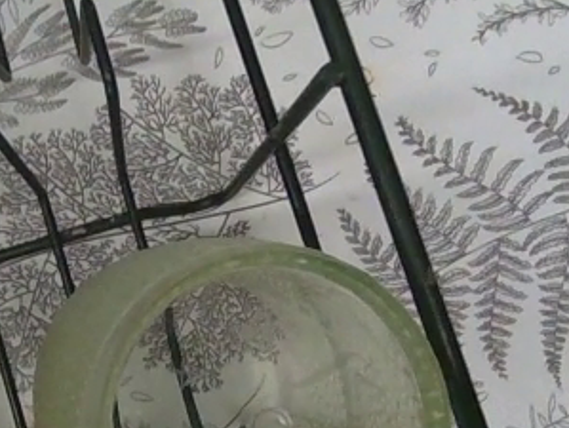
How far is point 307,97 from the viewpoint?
151mm

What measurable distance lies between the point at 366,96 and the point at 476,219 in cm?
13.3

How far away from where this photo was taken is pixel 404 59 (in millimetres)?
264

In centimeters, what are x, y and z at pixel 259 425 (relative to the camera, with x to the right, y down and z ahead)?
(-0.8, 6.9, 24.5)

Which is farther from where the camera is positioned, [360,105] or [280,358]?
[280,358]

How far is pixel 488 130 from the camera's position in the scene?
0.265 m

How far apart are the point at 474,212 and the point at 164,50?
11.9cm

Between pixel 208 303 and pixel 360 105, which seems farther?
pixel 208 303

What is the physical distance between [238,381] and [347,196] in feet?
0.235

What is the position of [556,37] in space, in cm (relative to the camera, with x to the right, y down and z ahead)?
(9.3, -6.2, 27.1)

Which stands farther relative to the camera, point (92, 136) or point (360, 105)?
point (92, 136)

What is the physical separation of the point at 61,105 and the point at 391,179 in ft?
0.495

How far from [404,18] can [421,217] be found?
0.230 ft

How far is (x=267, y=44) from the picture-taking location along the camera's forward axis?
0.260m

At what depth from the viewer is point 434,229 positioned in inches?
10.19

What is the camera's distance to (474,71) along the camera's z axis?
266mm

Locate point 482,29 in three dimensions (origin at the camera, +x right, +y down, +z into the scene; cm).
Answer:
(6.8, -6.4, 26.8)

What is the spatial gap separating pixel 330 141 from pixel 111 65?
8.0 centimetres

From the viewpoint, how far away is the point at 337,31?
140 millimetres

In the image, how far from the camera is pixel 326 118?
259 millimetres

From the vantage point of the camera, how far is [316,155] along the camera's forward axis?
257 millimetres
